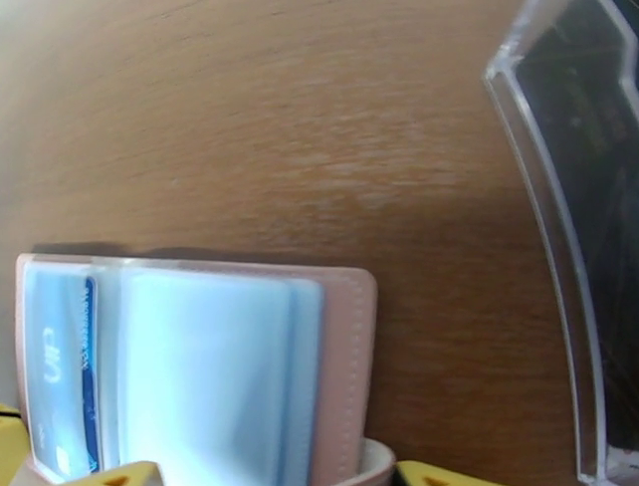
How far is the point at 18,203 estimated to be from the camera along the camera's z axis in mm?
170

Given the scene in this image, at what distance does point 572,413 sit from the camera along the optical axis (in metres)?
0.078

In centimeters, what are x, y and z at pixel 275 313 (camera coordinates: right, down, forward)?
(-1.1, 1.7, 10.2)

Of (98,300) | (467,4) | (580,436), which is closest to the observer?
(580,436)

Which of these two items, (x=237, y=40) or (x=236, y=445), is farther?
(x=237, y=40)

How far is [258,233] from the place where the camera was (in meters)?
0.114

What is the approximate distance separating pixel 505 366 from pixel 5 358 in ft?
0.731

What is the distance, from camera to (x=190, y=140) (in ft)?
0.415

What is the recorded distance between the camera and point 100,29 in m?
0.159

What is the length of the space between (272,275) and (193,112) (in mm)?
62

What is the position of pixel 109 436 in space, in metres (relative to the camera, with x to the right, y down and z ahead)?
(-0.070, 0.065, 0.118)

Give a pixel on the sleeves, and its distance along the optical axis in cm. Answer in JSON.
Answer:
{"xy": [207, 371], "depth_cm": 10.6}

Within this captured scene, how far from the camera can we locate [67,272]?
0.430ft

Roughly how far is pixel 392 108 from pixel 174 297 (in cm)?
7.8

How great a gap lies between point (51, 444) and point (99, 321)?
0.067m

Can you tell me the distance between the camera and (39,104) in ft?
0.569

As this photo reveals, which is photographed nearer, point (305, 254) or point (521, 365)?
point (521, 365)

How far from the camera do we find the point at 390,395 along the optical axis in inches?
3.76

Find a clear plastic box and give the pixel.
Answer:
(585, 260)
